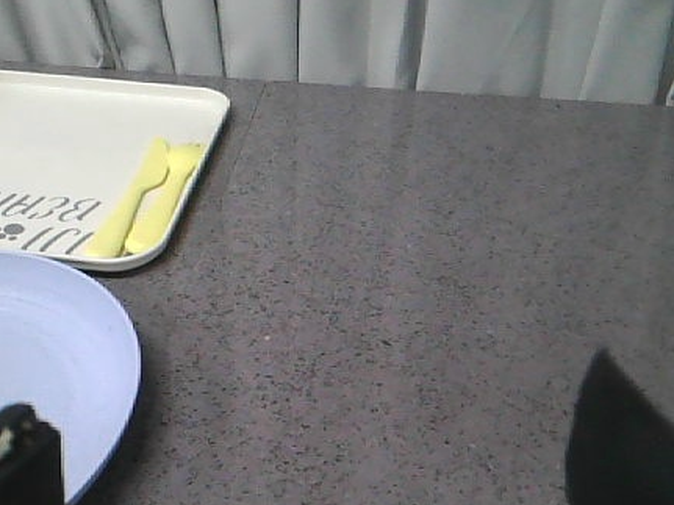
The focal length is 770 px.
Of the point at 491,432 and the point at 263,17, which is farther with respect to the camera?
the point at 263,17

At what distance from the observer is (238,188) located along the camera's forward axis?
0.566m

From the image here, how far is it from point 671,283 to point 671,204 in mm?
102

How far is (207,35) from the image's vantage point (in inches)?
28.23

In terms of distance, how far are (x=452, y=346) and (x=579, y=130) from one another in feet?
1.028

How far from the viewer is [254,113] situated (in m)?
0.669

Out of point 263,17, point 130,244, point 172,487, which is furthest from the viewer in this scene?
point 263,17

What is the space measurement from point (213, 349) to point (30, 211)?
7.46 inches

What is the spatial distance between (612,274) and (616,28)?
27.6 centimetres

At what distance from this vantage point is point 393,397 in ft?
1.329

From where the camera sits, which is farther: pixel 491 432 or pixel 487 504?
pixel 491 432

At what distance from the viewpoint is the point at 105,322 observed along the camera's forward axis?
404 millimetres

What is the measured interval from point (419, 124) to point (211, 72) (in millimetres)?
215

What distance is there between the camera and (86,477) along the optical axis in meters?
0.320

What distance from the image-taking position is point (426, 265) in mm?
502

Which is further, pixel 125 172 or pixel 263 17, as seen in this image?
pixel 263 17

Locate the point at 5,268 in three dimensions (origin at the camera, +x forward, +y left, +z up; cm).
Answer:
(43.5, 19.1, -0.9)

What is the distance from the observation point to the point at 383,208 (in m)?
0.555

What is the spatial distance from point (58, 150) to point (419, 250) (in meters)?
0.293

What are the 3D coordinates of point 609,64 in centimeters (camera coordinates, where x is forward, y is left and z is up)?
(69.9, -24.0, 16.6)

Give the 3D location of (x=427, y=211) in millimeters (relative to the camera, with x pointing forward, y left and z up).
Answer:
(555, -65, 29)

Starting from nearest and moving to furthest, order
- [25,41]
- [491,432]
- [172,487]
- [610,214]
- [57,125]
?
[172,487], [491,432], [610,214], [57,125], [25,41]

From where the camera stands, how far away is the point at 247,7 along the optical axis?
69.6cm
